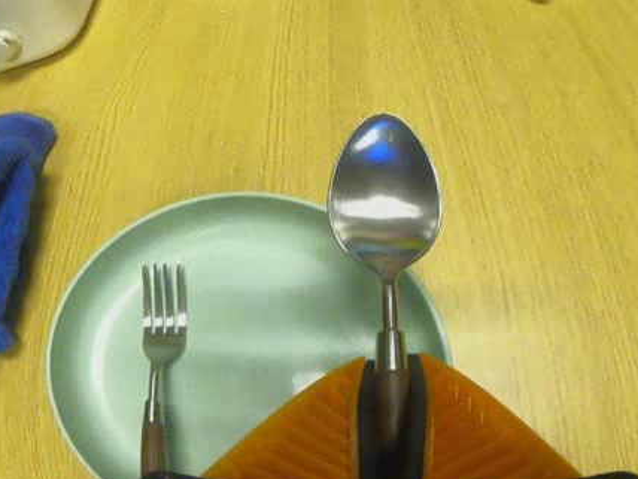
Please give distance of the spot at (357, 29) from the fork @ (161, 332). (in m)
0.297m.

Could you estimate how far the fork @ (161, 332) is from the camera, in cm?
24.7cm.

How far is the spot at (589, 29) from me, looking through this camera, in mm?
344mm.

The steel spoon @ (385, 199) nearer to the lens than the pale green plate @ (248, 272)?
Yes.

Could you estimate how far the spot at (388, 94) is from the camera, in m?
0.322m.

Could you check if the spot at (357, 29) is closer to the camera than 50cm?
Yes.

